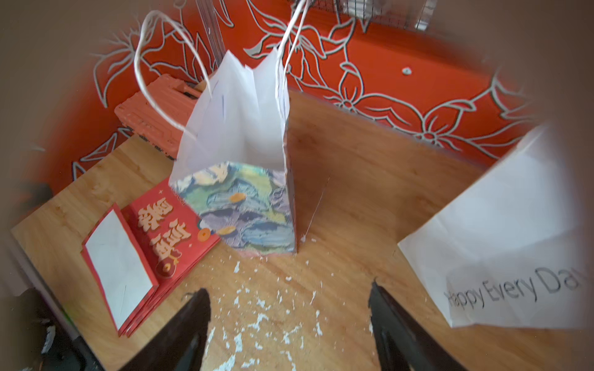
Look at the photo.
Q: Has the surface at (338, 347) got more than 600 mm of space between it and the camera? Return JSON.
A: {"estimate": false}
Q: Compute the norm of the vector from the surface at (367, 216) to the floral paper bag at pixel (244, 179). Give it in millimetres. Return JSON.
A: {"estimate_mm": 326}
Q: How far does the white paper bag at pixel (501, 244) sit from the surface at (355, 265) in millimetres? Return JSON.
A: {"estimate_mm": 215}
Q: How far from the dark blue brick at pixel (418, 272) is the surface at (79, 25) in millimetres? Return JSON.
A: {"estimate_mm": null}
